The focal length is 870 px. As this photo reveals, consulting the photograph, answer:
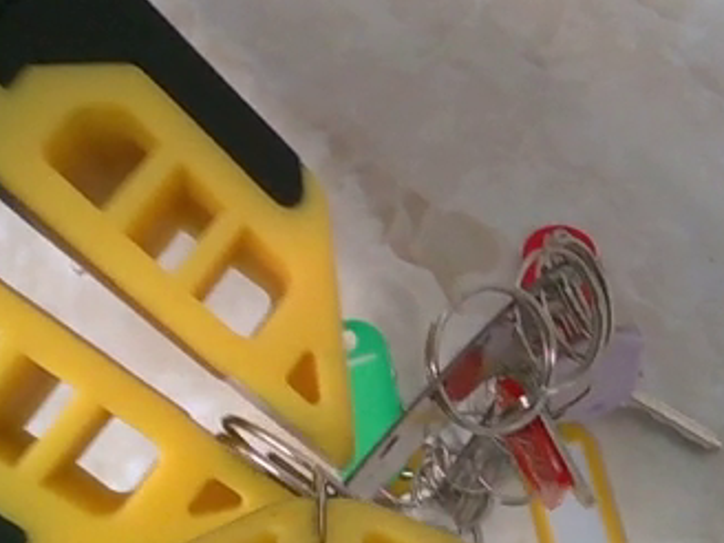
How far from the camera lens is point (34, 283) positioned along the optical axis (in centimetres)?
30.5

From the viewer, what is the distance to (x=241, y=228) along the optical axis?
10.5 centimetres

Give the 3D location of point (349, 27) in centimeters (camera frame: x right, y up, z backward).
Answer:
(-0.5, 9.3, -32.6)

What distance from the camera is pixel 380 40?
320 millimetres

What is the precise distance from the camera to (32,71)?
0.093m

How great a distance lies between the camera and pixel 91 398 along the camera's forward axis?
0.328 feet

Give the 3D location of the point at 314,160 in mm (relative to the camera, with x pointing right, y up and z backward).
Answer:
(-17, 40, -306)

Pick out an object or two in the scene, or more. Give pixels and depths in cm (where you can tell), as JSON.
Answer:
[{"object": "keyring", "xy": [497, 341]}, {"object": "yellow tag", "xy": [579, 528], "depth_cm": 24.5}]

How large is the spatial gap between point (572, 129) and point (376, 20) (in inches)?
3.40

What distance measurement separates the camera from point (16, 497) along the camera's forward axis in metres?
0.096

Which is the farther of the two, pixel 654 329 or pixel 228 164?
pixel 654 329

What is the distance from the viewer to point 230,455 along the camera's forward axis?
0.108 m

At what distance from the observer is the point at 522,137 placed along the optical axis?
29.4 centimetres

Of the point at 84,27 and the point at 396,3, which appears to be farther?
the point at 396,3

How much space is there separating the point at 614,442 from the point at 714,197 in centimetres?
8.4

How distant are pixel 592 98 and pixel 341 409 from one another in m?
0.212

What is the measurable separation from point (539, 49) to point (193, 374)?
164mm

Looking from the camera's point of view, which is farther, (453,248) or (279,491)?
(453,248)
